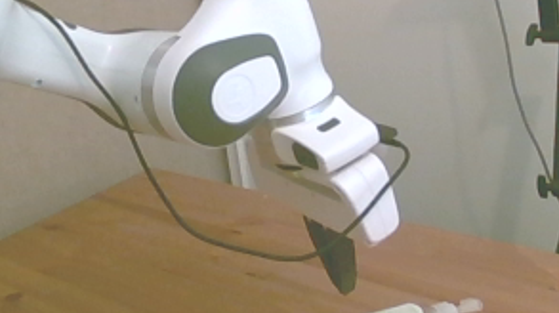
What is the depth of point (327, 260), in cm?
76.9
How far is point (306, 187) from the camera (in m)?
0.719
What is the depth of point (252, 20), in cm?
62.7
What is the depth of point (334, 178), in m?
0.645
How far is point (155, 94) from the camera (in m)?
0.608
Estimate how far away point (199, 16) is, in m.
0.629
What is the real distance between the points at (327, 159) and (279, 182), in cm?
14.1
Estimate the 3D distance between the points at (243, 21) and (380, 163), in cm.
17.2
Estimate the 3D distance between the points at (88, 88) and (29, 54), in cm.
6.8
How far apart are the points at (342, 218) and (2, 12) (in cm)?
35.0
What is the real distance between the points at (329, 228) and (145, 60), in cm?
24.8
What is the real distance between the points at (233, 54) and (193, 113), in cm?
5.6
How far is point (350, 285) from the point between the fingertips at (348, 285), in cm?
1.1
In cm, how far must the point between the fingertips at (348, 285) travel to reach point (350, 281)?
1.5
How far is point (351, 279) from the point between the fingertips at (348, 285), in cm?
1.5
